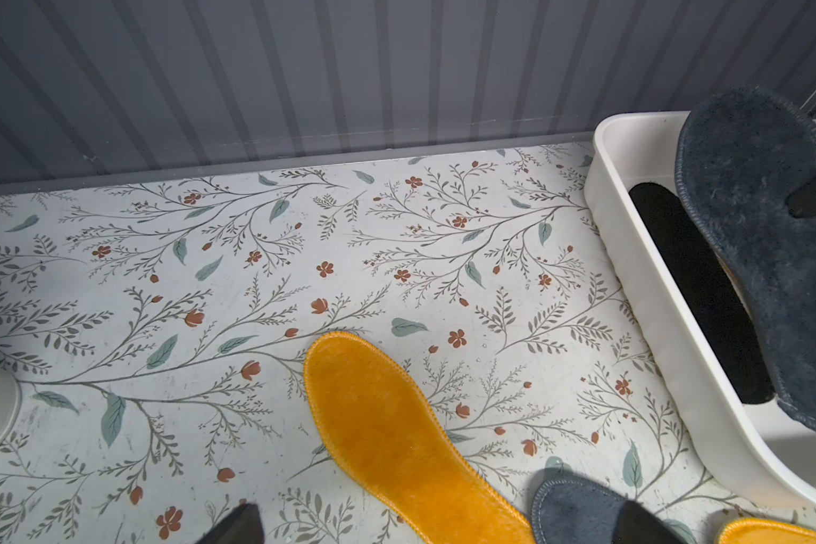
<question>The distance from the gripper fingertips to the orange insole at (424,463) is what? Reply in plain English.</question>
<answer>Right now, the orange insole at (424,463) is 6.6 inches from the gripper tips.</answer>
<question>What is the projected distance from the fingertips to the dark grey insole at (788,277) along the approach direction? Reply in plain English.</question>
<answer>Projected onto the approach axis, the distance from the fingertips to the dark grey insole at (788,277) comes to 6.6 inches.</answer>
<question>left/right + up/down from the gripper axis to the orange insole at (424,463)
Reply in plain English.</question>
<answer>In the gripper's own frame, pointing the fingers straight at the orange insole at (424,463) calls for a shift of 0.3 inches left and 4.5 inches down.</answer>
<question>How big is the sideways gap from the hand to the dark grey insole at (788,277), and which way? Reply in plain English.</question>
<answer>I need to move sideways to line up with the dark grey insole at (788,277), and the move is 9.5 inches right.</answer>
